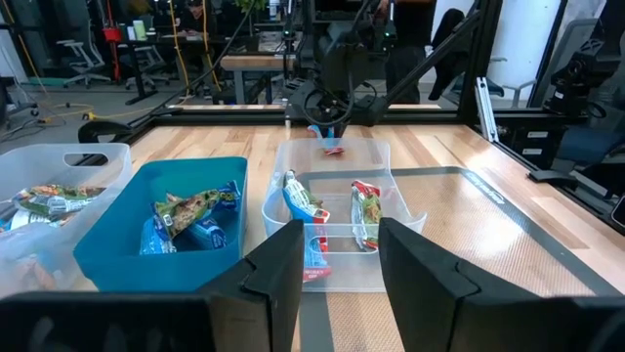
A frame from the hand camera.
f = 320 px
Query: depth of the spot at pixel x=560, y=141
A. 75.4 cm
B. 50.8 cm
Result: A
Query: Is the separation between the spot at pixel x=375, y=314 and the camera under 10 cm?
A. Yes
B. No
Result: B
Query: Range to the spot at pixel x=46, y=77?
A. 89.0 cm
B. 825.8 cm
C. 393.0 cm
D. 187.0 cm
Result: C
